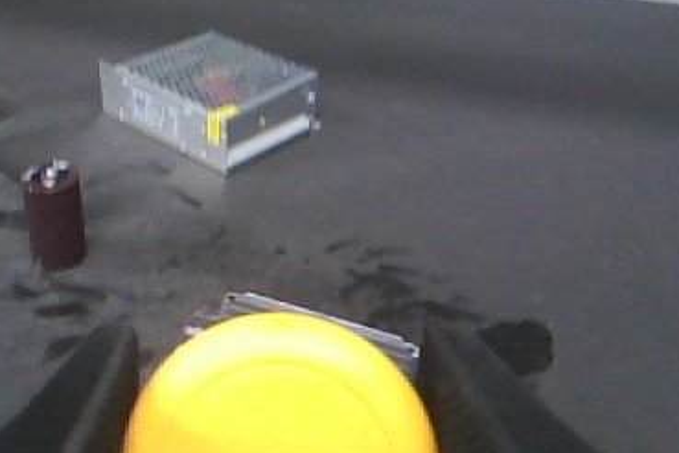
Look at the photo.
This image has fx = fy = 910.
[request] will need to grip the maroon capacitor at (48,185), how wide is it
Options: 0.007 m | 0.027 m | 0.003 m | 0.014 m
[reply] 0.027 m
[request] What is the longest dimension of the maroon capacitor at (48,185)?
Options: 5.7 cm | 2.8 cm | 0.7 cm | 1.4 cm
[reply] 5.7 cm
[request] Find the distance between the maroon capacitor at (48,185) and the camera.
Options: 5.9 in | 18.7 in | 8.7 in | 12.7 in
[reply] 18.7 in
